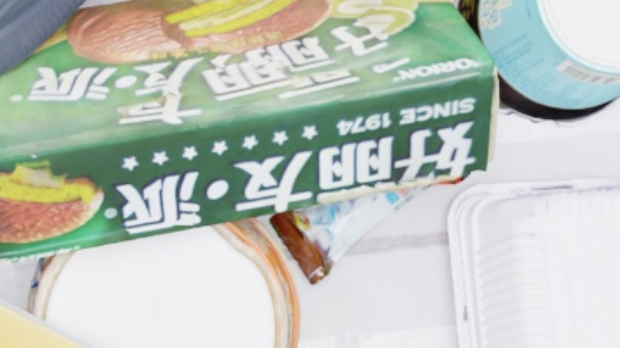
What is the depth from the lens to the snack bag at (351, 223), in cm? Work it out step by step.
Edge pixels: (311, 283), (424, 186)
Actual size across the view ~ 8.0 cm
Size in the image = sqrt((424 - 311)**2 + (283 - 186)**2) = 149 px
Focal length ~ 1320 px
Distance = focal length * actual size / size in the image = 1320 * 8.0 / 149 = 70.9 cm
